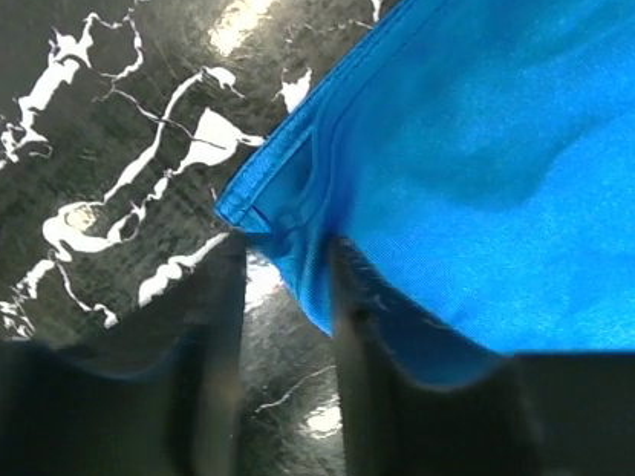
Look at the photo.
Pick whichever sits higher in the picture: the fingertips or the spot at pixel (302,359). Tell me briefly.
In the picture, the fingertips appear higher than the spot at pixel (302,359).
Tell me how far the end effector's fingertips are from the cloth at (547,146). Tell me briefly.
7 cm from the fingertips.
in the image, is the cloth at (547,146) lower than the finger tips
No.
